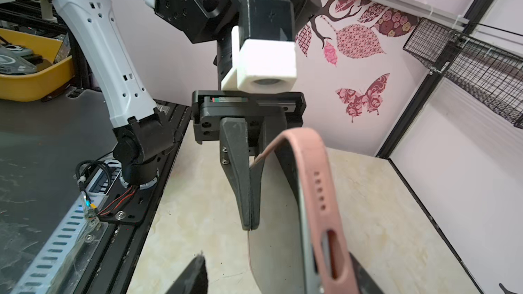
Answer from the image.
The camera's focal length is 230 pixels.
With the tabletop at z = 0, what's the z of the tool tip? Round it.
32 cm.
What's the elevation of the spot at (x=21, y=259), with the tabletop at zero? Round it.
0 cm.
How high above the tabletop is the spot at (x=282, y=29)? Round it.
38 cm.
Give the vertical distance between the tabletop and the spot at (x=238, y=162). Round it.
29 cm.
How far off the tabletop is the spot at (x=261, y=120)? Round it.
31 cm.
